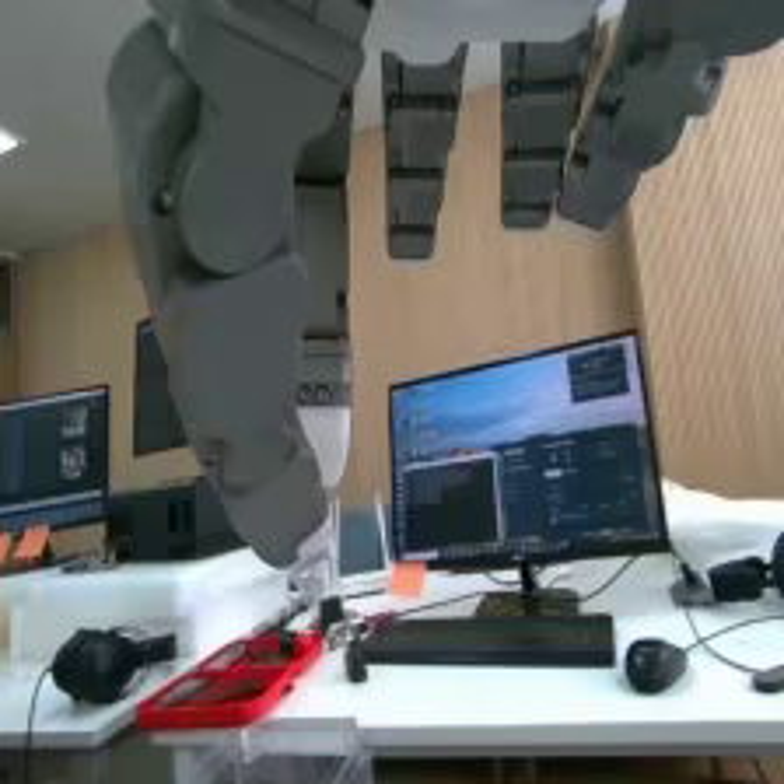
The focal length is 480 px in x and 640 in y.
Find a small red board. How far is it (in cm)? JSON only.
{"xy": [243, 680], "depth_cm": 78.6}
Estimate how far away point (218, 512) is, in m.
1.155
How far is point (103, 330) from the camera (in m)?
3.255
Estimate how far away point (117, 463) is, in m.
3.114
